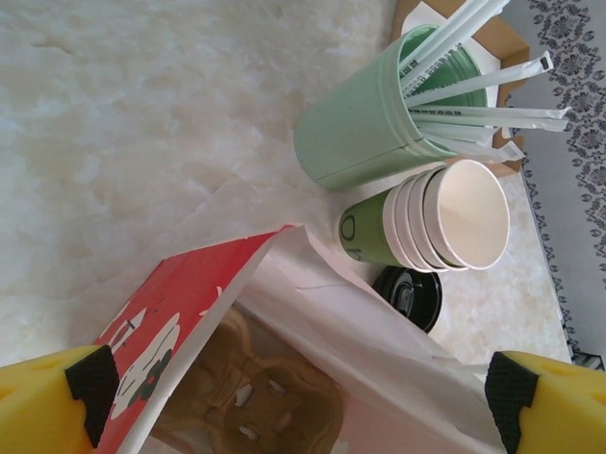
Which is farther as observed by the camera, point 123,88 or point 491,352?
point 491,352

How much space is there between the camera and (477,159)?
266mm

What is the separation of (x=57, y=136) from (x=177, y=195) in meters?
0.104

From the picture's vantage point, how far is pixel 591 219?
0.616 meters

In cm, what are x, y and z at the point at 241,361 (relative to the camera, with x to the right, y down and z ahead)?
(-5.1, 11.2, 31.4)

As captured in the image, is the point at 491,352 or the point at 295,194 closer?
the point at 295,194

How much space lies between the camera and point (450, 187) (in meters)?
0.303

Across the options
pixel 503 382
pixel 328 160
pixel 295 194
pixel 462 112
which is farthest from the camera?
pixel 295 194

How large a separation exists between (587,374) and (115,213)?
32.3 cm

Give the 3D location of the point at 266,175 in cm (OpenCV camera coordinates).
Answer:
(-3.7, -5.2, 38.7)

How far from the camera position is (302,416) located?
1.091ft

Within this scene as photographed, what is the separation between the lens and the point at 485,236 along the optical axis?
12.36 inches

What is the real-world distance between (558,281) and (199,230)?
660 mm

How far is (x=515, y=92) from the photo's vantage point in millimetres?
660

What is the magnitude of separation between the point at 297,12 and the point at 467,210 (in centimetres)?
29.2

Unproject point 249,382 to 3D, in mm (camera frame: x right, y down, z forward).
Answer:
(-46, 133, 321)

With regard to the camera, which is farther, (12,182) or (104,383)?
(12,182)

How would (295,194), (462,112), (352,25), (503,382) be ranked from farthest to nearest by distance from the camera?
(352,25) > (295,194) > (462,112) > (503,382)

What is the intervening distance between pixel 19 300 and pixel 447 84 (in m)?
0.393

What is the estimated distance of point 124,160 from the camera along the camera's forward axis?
1.058ft

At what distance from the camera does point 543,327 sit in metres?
0.592

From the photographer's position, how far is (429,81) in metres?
0.342

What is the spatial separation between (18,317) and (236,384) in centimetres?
17.2
